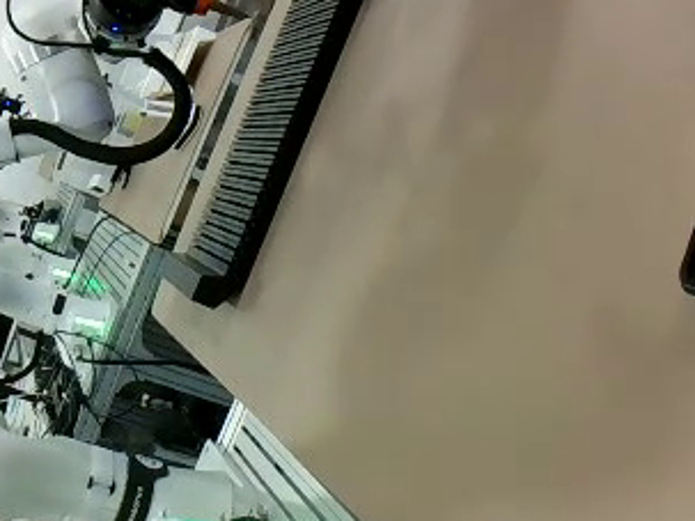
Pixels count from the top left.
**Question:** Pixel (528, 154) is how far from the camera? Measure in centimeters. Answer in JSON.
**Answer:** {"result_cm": 52.4}

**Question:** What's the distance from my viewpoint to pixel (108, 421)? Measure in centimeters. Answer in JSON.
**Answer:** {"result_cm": 224.9}

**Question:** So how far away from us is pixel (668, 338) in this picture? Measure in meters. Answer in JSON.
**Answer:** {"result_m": 0.371}

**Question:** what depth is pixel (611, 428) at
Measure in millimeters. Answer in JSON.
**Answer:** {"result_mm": 380}

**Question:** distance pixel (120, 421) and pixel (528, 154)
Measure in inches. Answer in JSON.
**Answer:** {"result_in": 79.8}

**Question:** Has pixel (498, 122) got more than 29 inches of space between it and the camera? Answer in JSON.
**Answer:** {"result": false}

